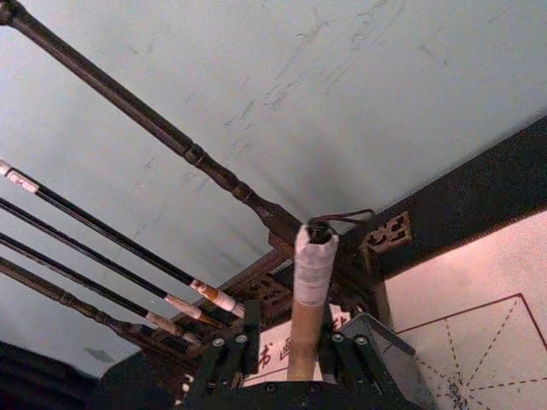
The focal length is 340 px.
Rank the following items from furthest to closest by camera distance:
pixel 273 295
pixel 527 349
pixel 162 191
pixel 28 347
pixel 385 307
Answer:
1. pixel 28 347
2. pixel 162 191
3. pixel 273 295
4. pixel 385 307
5. pixel 527 349

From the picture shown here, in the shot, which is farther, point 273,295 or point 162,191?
point 162,191

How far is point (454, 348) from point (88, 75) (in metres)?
0.29

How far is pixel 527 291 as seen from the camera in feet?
0.68

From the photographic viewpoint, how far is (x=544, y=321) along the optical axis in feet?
0.63

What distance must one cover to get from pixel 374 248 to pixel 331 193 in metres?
0.08

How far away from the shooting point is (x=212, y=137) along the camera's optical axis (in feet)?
1.13

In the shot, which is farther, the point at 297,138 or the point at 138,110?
the point at 297,138

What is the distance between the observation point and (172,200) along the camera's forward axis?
1.348ft

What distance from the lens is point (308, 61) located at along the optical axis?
0.28 metres

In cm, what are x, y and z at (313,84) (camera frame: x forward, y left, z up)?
(29.3, -3.6, 10.6)

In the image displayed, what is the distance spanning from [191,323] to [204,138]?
0.629 feet

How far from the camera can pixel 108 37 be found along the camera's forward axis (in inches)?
11.32

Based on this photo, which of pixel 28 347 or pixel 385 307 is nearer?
pixel 385 307

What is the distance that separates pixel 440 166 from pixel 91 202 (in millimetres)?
414

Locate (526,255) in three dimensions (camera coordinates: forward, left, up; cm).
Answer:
(22.1, -16.9, -3.4)

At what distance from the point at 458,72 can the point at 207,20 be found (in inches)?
8.17

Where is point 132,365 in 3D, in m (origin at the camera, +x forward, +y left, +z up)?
(0.712, 0.298, -0.342)

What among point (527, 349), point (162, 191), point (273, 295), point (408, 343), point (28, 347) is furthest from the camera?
point (28, 347)

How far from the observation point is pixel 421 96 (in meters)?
0.29

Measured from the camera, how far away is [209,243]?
0.46 metres

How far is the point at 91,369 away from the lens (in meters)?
0.86

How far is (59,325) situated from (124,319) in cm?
18.0
